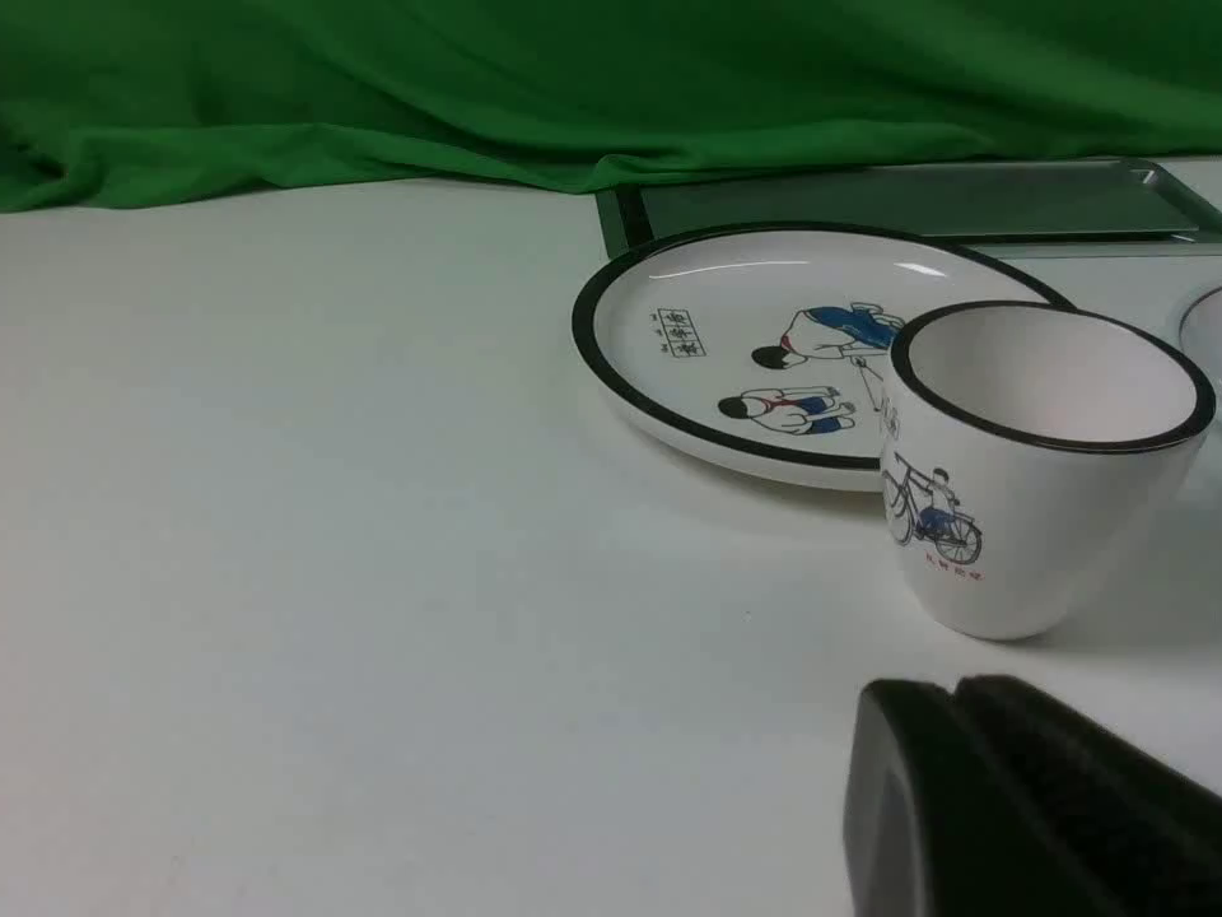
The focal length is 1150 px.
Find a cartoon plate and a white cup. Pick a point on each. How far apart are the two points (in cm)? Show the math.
Cartoon plate: at (738, 288), depth: about 49.0 cm
White cup: at (1031, 508), depth: about 27.8 cm
Gap in the image plane: about 9.1 cm
Depth gap = 49.0 - 27.8 = 21.2 cm
Straight-line distance = sqrt(gap in the image plane^2 + depth gap^2) = sqrt(9.1^2 + 21.2^2) = 23.1 cm
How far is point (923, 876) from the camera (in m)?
0.088
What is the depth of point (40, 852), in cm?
27.4
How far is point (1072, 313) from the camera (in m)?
0.321
